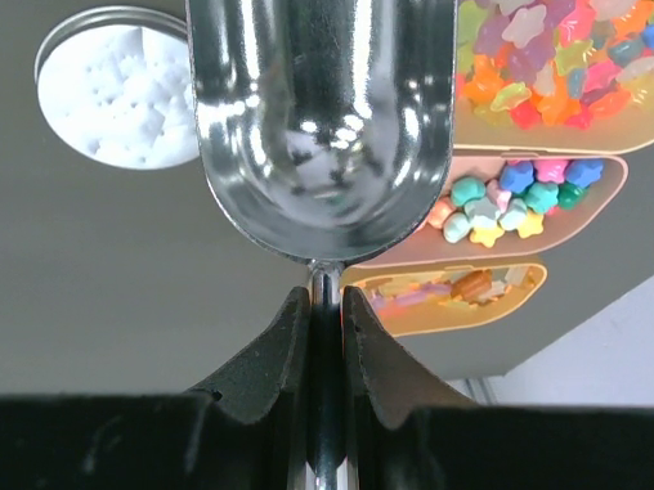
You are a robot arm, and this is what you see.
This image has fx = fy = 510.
Is pixel (x=106, y=248) nearer to the camera than pixel (x=319, y=255), or the other way round?
That would be pixel (x=319, y=255).
Along the viewing direction, how far away is pixel (x=506, y=251), in cm?
Roughly 36 cm.
Quick check: how far is pixel (x=164, y=255) from pixel (x=106, y=248), in cm?
They're about 4 cm apart.
If you measured straight from pixel (x=359, y=103) to pixel (x=99, y=386) with a ruler, what would you get, in cm?
That's roughly 47 cm.
Which lies at a shorter distance from the camera: pixel (x=359, y=103) or pixel (x=99, y=386)?
Pixel (x=359, y=103) sits closer.
Find which of pixel (x=164, y=255) and pixel (x=453, y=364) lies farther from the camera.
pixel (x=453, y=364)
